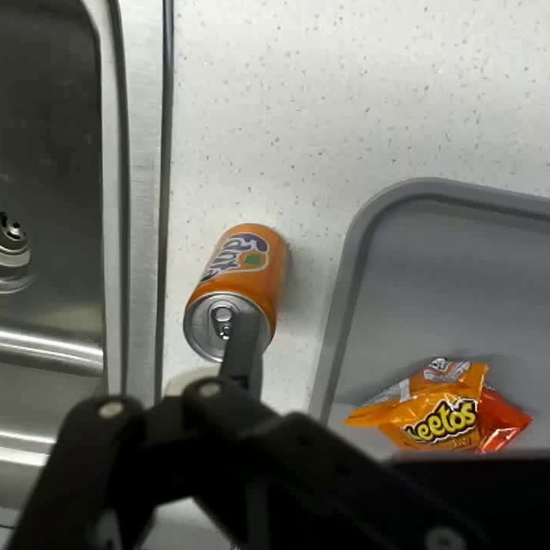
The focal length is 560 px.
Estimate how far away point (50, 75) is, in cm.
50.4
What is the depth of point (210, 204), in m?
0.411
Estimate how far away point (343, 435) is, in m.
0.500
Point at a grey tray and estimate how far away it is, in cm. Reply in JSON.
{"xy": [470, 262], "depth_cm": 41.4}
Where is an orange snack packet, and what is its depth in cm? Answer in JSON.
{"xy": [439, 413], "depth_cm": 40.7}
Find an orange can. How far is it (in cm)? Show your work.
Position in the image: (242, 277)
Opposite edges: (197, 285), (279, 300)
Apparent size = sqrt((279 - 197)**2 + (300 - 285)**2) = 83 px
True size ~ 5.1 cm
Depth = focal length * true size / apparent size = 560 * 5.1 / 83 = 34.4 cm
